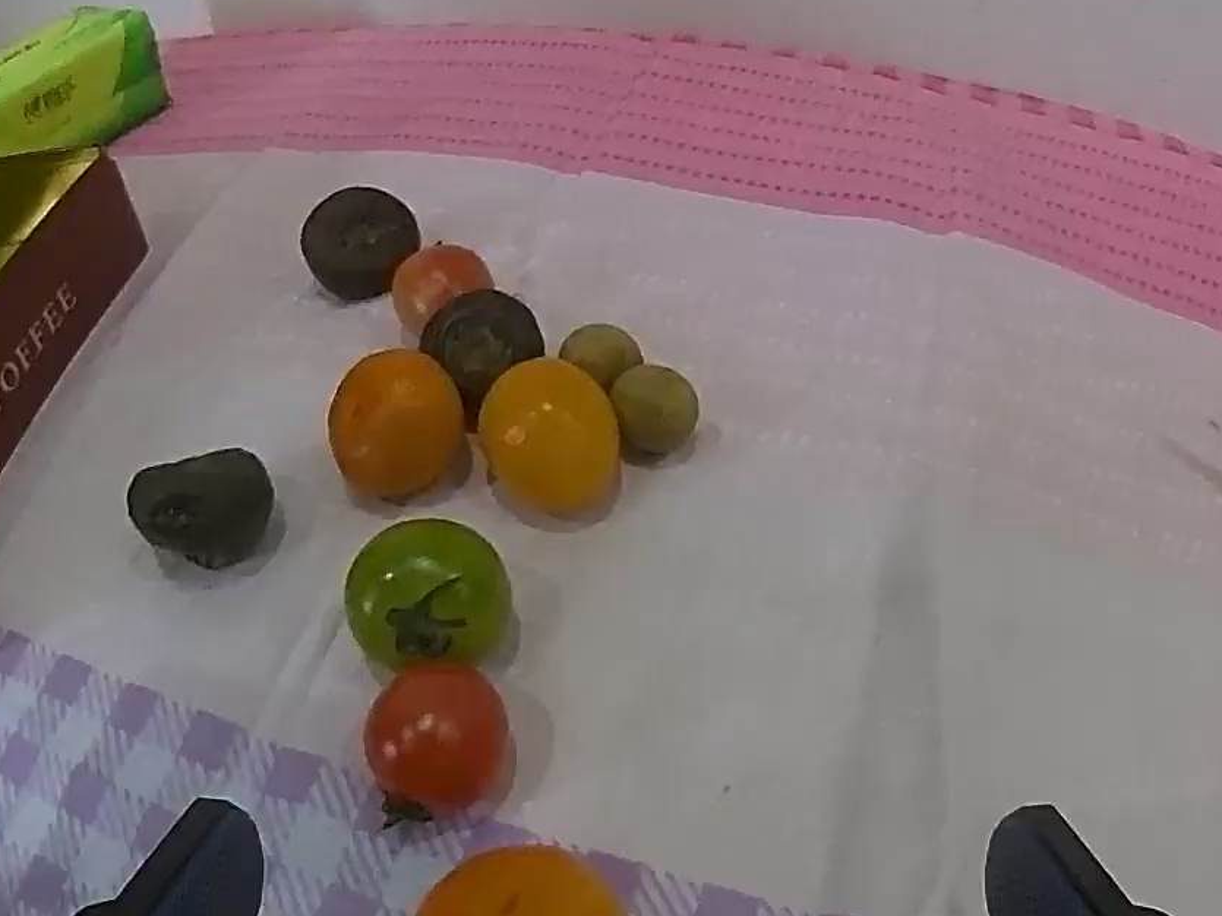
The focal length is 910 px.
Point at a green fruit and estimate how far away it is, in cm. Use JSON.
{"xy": [653, 401], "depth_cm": 23.5}
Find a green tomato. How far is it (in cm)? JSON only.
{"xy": [425, 586], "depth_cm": 19.0}
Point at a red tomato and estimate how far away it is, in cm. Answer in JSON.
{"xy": [433, 732], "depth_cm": 17.6}
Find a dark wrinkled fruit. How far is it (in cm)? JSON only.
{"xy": [360, 236], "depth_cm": 28.4}
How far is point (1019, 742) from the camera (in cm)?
19.7
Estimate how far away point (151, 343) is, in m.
0.291
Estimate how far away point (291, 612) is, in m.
0.224
